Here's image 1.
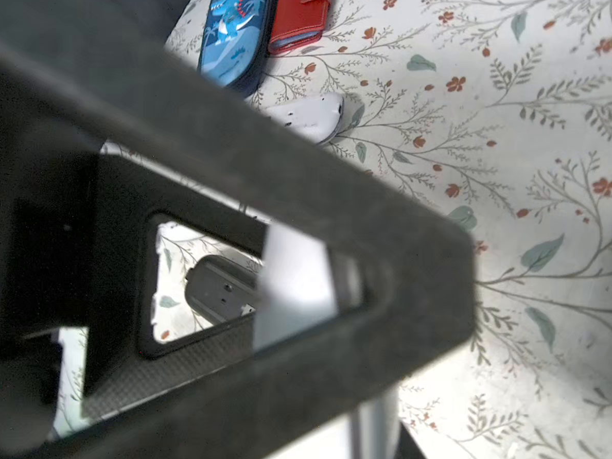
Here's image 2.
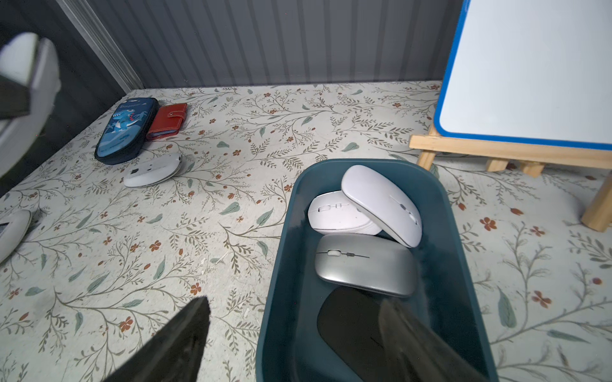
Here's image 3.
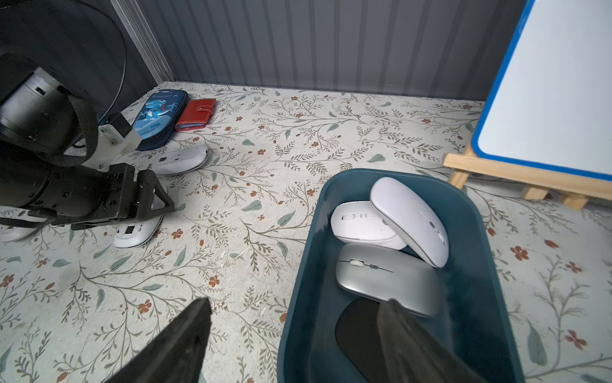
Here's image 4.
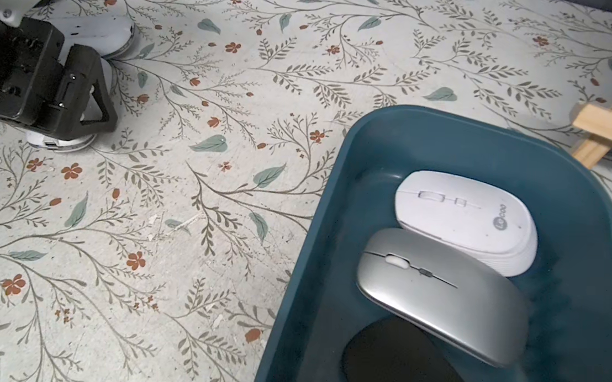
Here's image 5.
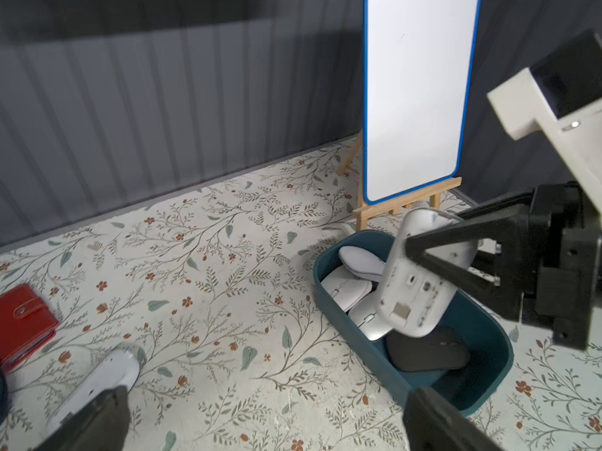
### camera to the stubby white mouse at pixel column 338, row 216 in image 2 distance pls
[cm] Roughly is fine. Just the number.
27

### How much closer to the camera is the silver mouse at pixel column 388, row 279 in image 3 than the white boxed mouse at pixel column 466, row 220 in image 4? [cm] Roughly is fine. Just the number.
4

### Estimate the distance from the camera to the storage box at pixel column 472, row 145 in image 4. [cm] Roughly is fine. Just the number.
28

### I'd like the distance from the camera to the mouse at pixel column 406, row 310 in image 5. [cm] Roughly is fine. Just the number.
26

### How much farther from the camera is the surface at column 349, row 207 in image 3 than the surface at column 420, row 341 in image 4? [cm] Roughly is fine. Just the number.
5

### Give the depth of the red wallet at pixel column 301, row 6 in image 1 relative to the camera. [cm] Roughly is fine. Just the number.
43

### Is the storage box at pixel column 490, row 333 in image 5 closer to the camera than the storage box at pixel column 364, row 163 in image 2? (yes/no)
no

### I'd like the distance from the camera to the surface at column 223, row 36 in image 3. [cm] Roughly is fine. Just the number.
58

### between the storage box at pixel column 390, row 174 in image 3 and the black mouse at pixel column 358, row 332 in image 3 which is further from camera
storage box

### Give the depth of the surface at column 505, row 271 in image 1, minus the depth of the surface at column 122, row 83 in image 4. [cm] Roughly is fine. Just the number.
-12

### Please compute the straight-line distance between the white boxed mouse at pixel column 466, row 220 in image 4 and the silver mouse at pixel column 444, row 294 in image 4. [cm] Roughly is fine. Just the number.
5

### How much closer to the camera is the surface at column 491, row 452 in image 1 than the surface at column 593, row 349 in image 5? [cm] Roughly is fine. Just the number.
27

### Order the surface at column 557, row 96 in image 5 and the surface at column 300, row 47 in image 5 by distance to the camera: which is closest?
surface at column 557, row 96 in image 5

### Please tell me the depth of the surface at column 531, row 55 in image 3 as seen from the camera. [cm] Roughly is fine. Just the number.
19

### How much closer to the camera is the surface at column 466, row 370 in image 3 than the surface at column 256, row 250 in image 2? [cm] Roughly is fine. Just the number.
23

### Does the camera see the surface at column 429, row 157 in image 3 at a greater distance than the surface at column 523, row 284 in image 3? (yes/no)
yes

